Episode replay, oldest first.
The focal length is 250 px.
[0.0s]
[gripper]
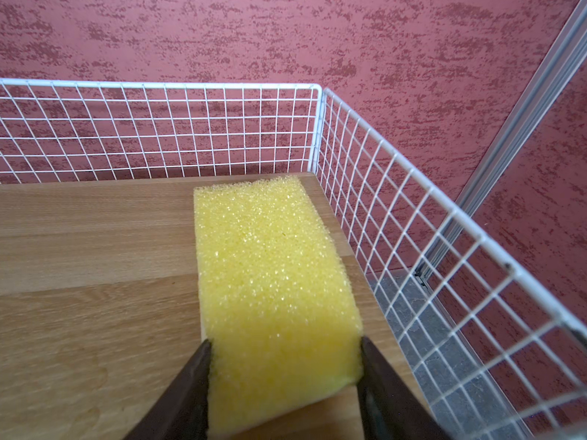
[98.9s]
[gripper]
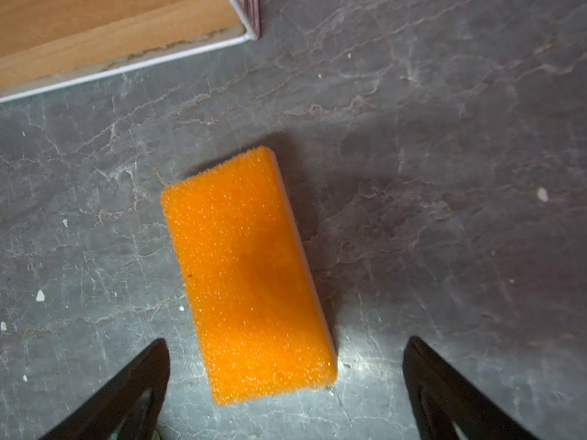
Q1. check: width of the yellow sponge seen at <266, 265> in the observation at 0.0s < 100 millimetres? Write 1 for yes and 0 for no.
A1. 1

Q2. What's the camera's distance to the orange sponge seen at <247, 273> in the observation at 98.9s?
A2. 128 millimetres.

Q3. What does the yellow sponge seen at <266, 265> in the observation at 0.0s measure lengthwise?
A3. 111 millimetres.

